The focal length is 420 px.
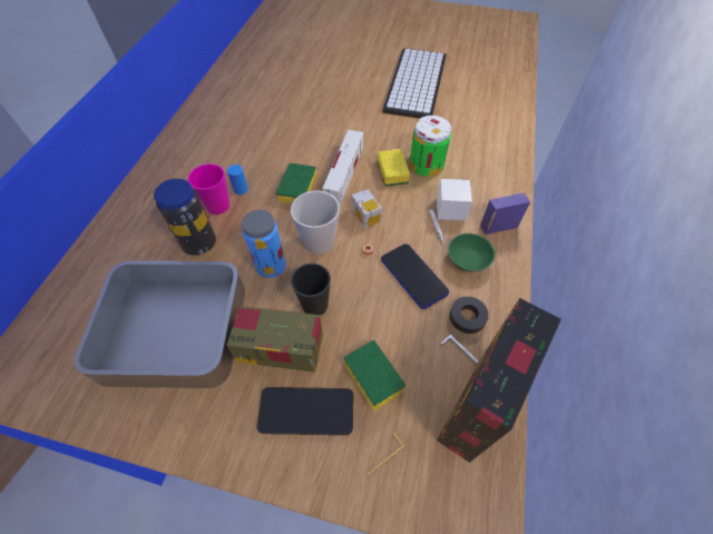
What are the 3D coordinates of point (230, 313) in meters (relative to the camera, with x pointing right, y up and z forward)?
(-0.213, -0.078, 0.714)

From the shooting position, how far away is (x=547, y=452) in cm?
117.9

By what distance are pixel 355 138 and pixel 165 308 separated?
55.3cm

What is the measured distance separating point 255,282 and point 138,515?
1118mm

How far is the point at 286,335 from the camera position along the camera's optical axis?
2.225 ft

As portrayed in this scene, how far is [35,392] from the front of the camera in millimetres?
703

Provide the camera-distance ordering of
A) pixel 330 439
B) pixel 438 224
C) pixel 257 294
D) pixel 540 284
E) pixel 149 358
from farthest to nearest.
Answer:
1. pixel 540 284
2. pixel 438 224
3. pixel 257 294
4. pixel 149 358
5. pixel 330 439

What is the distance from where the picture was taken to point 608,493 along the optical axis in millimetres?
834

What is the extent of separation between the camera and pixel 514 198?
0.832 meters

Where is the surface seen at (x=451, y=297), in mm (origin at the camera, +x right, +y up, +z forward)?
(180, -58, 801)

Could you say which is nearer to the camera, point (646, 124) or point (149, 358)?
point (149, 358)

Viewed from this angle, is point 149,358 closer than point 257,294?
Yes

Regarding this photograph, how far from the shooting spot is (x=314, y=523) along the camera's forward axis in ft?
4.562

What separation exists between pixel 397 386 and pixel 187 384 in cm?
34.0

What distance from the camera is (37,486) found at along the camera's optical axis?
145.3cm

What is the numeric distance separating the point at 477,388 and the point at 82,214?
2.785 feet

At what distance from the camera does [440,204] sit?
2.867 ft

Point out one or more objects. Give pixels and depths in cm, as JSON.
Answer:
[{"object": "jar", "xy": [185, 216], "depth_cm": 75.8}, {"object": "box", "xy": [365, 208], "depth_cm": 86.9}, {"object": "cup", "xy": [316, 214], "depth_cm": 85.6}]
